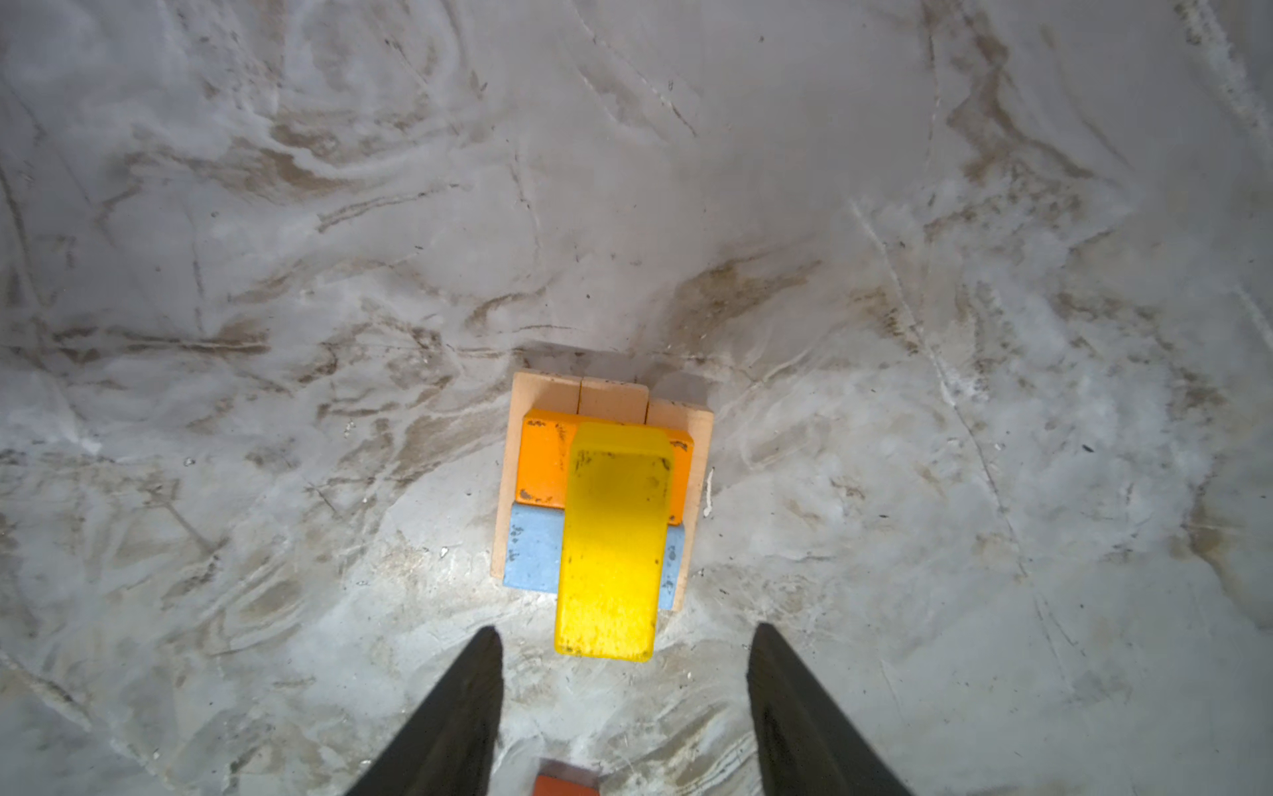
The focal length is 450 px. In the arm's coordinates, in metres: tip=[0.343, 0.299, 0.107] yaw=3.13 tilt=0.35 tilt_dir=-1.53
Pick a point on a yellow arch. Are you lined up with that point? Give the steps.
Yellow arch: pixel (610, 538)
Going straight down, the gripper lands at: (623, 578)
Error right in the image ~ -0.003 m
Error up in the image ~ 0.011 m
Image right, in the arm's axes = (cos(yaw), sin(yaw)) = (cos(3.13), sin(3.13)) = (-1.000, 0.012)
Image up, in the arm's axes = (-sin(yaw), cos(yaw)) = (-0.012, -1.000)
Move = error right * image right + error up * image up = -0.003 * (-1.000, 0.012) + 0.011 * (-0.012, -1.000) = (0.003, -0.011) m
New position = tip + move = (0.343, 0.299) + (0.003, -0.011) = (0.346, 0.288) m
Distance to move = sqrt(0.003**2 + (-0.011)**2) = 0.011 m
Lined up (within 0.02 m)? 0.011 < 0.02, so yes
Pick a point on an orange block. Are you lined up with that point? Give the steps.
Orange block: pixel (544, 458)
Going straight down, the gripper lands at: (623, 578)
Error right in the image ~ -0.026 m
Error up in the image ~ 0.025 m
Image right, in the arm's axes = (cos(yaw), sin(yaw)) = (cos(3.13), sin(3.13)) = (-1.000, 0.012)
Image up, in the arm's axes = (-sin(yaw), cos(yaw)) = (-0.012, -1.000)
Move = error right * image right + error up * image up = -0.026 * (-1.000, 0.012) + 0.025 * (-0.012, -1.000) = (0.026, -0.025) m
New position = tip + move = (0.343, 0.299) + (0.026, -0.025) = (0.369, 0.274) m
Distance to move = sqrt(0.026**2 + (-0.025)**2) = 0.036 m
Lined up (within 0.02 m)? 0.036 >= 0.02, so no
